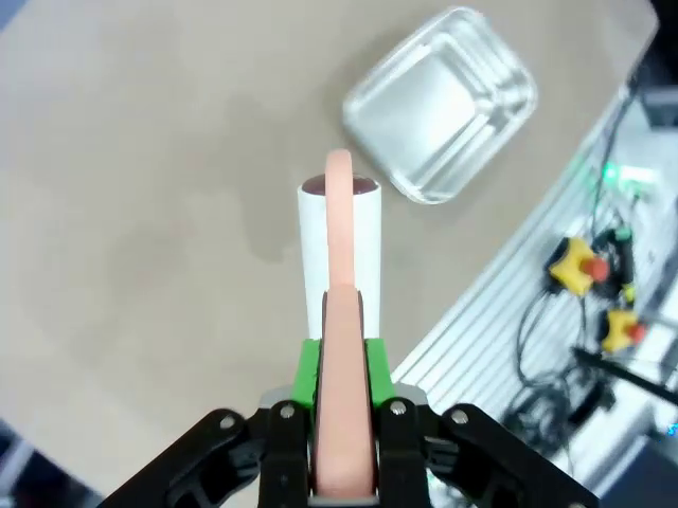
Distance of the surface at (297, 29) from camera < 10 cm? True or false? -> false
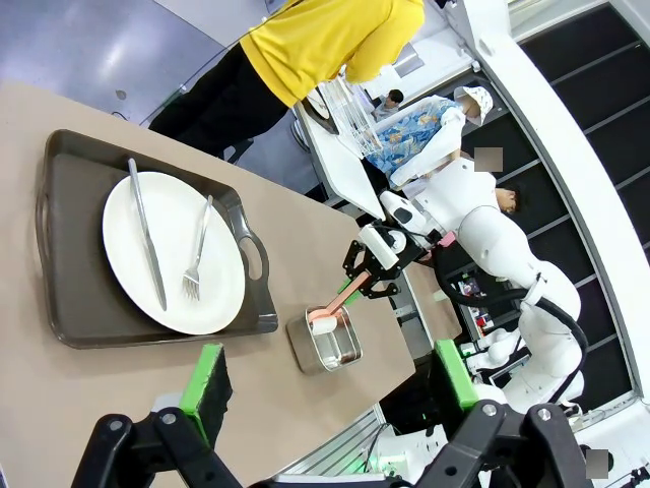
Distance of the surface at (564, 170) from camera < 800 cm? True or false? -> true
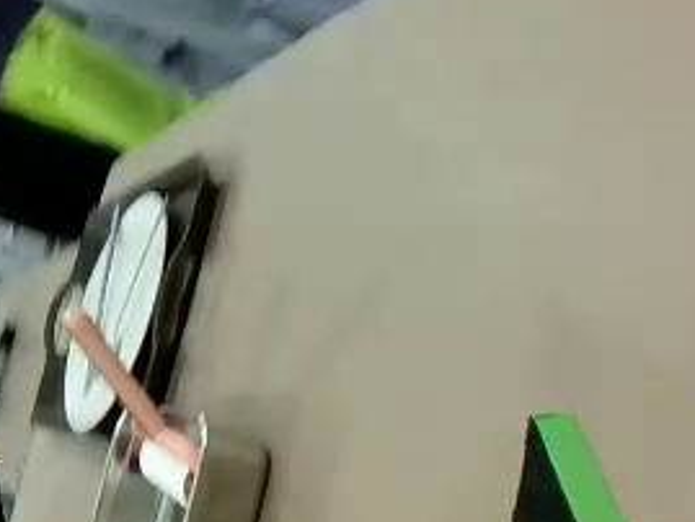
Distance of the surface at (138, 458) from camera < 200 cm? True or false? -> true
